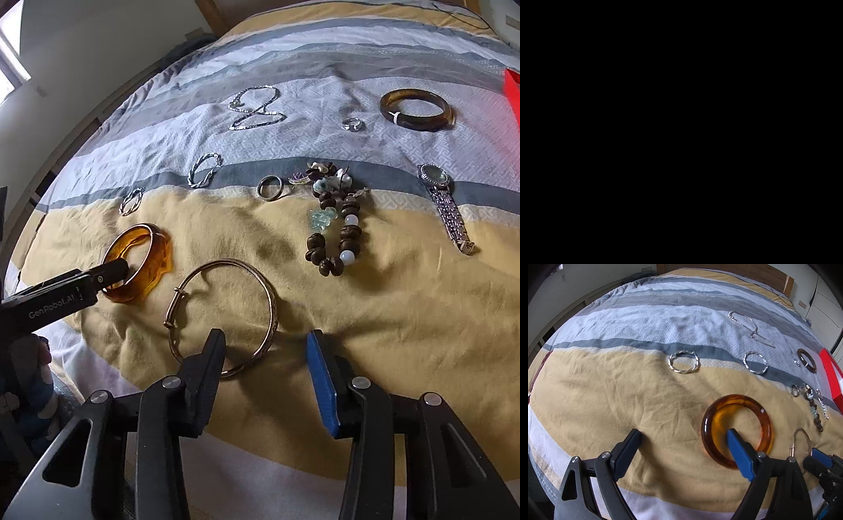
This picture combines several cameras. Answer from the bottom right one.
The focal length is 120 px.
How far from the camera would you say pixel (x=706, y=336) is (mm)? 169 mm
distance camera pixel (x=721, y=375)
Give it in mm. 135 mm
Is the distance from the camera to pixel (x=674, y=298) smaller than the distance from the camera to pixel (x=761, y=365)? no
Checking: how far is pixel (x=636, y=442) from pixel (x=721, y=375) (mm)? 115 mm
